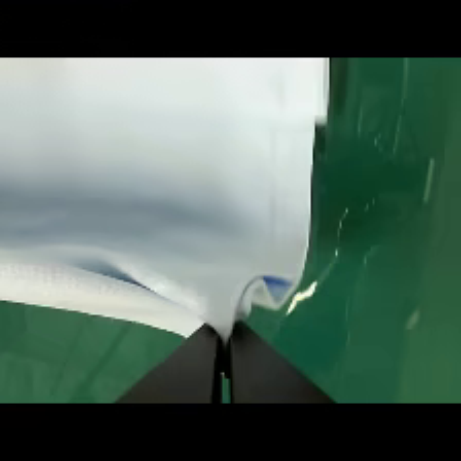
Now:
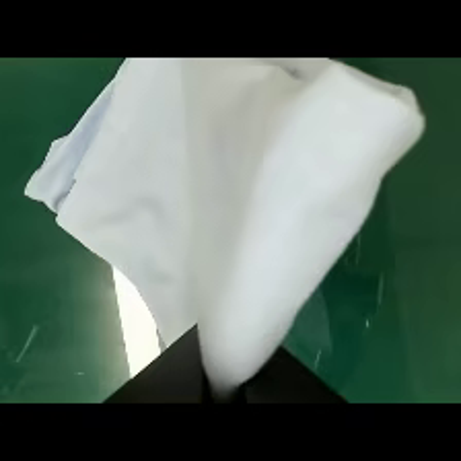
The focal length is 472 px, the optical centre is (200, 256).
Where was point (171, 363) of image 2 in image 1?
on the gripper
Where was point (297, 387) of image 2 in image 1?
on the gripper
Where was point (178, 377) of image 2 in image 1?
on the gripper
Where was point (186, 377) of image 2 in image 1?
on the gripper
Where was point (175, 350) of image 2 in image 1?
on the gripper
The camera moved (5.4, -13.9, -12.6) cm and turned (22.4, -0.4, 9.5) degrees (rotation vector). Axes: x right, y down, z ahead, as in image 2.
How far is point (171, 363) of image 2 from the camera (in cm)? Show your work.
Match in image 1: it moves with the camera, so can't triangulate
Estimated depth: about 12.6 cm
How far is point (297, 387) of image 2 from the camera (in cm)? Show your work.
Match in image 1: it moves with the camera, so can't triangulate
Estimated depth: about 11.0 cm
